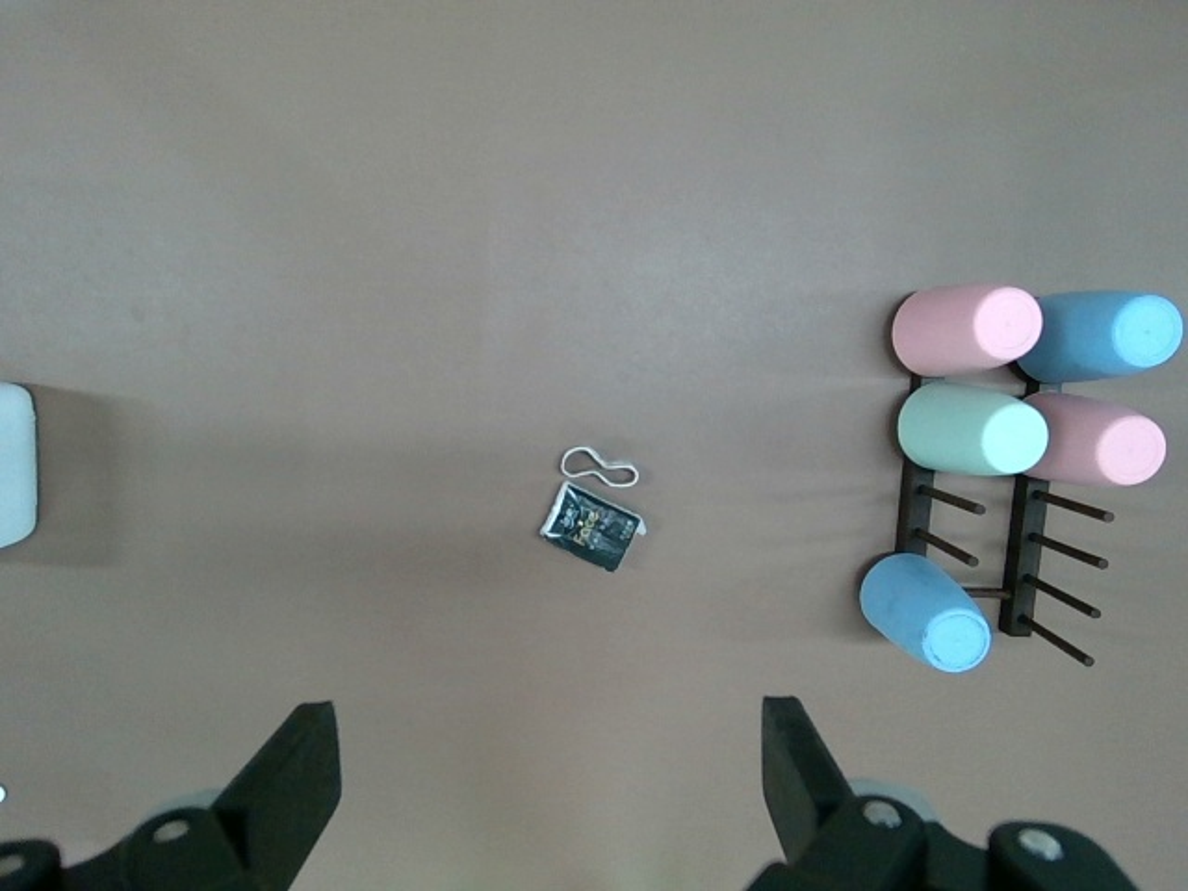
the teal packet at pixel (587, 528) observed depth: 63.1cm.
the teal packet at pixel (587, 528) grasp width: 7.3cm.
